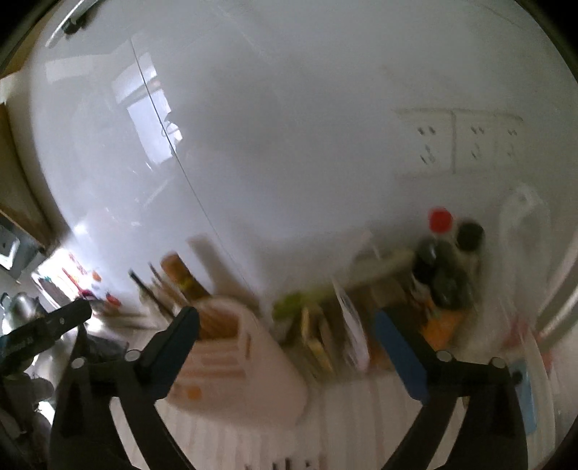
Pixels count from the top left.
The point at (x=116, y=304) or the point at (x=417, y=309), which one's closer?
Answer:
point at (x=417, y=309)
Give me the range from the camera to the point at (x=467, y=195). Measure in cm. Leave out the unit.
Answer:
25.5
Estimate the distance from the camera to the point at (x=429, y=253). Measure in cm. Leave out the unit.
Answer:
25.0
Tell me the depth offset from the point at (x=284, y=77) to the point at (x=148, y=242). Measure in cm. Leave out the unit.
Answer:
15.4
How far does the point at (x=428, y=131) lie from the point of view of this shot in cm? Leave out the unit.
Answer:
21.3
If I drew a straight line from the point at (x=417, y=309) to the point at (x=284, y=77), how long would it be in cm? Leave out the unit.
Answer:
33.6
